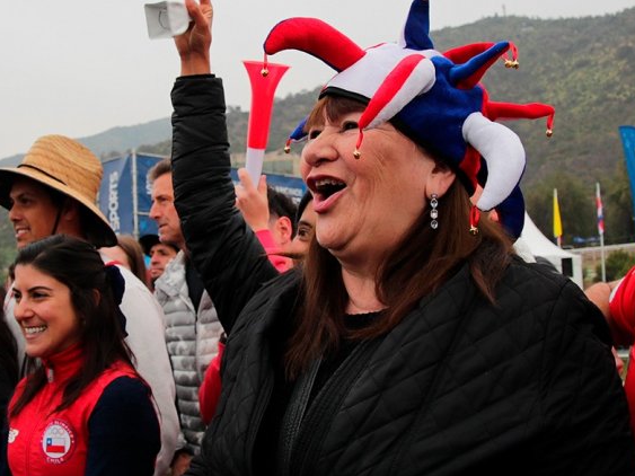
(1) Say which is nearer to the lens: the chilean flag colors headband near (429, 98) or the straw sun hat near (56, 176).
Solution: The closer one is the chilean flag colors headband.
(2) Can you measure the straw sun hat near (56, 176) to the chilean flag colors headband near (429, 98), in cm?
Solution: Around 150.0cm.
